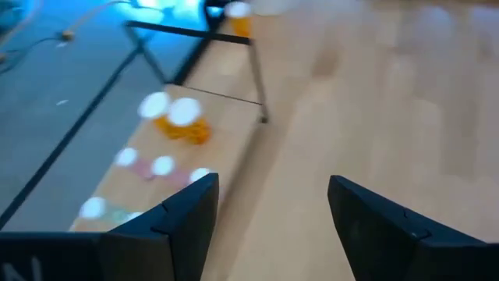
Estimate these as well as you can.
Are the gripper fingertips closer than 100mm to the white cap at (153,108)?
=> Nope
